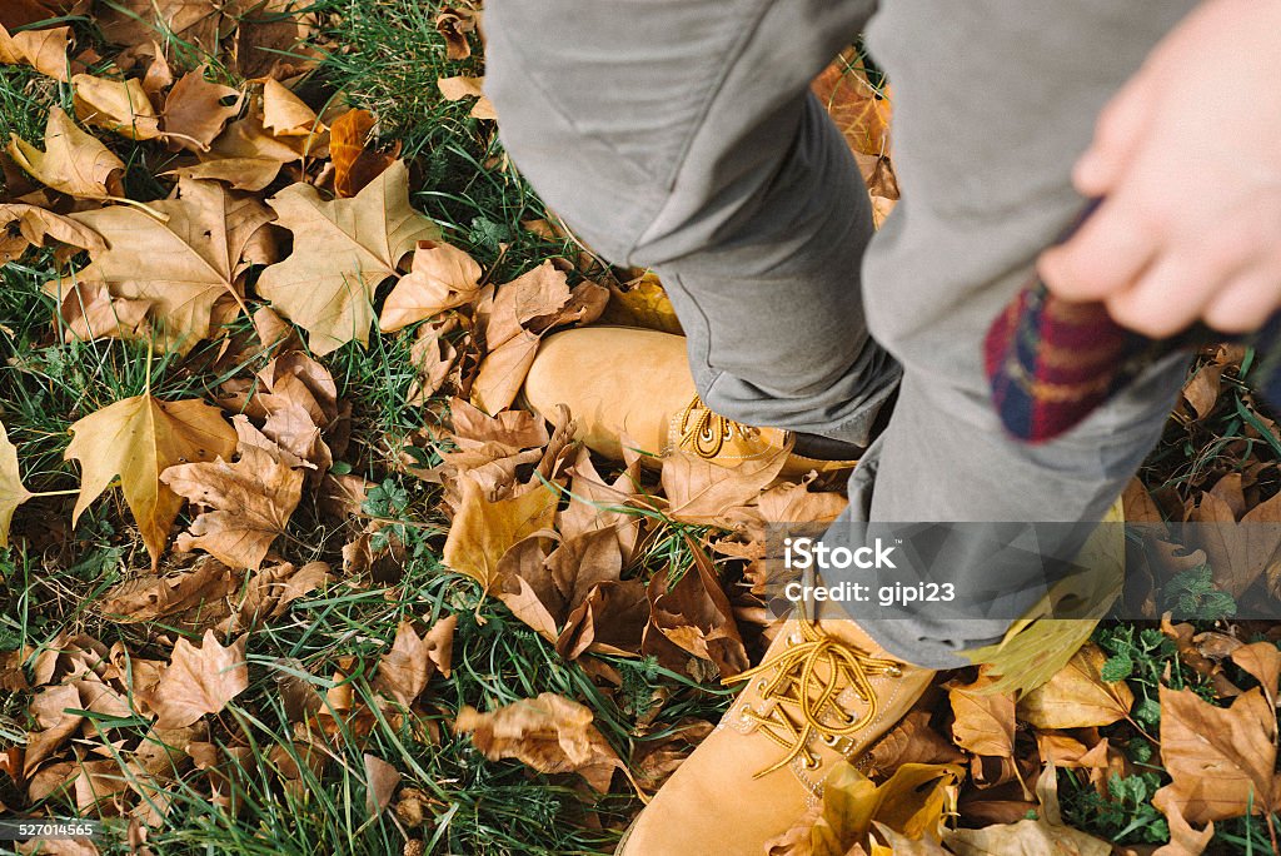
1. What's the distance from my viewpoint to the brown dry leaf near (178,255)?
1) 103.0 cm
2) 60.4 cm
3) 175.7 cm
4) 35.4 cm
1)
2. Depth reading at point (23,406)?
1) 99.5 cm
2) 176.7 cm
1)
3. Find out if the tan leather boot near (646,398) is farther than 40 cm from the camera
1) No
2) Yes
2)
